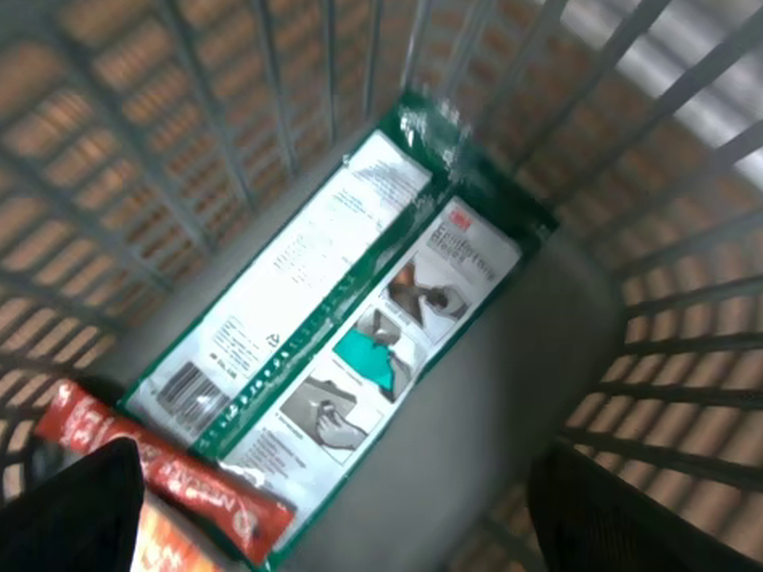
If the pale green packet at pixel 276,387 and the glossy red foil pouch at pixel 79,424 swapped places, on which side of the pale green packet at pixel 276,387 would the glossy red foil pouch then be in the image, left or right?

Right.

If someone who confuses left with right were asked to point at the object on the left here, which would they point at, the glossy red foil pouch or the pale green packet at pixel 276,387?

The pale green packet.

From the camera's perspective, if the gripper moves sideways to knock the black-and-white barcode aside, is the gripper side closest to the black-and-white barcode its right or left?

Left.

